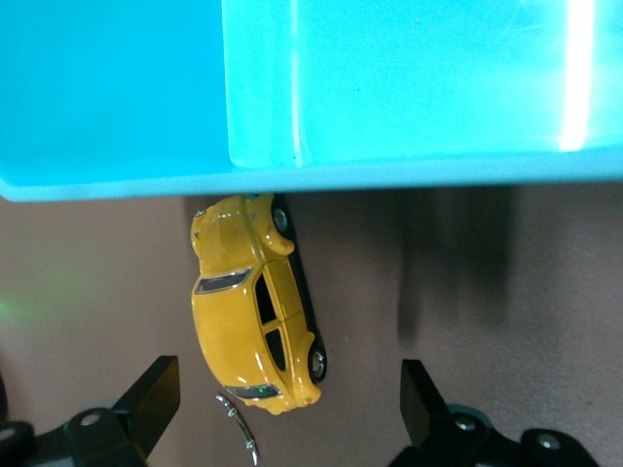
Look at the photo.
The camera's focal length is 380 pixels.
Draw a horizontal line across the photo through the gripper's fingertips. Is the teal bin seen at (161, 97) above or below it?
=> The teal bin seen at (161, 97) appears above the gripper's fingertips in the photo.
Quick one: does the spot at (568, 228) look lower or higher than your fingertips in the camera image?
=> The spot at (568, 228) is higher in the camera image.
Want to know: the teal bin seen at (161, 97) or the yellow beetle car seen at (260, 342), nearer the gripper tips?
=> The yellow beetle car — that one's closer.
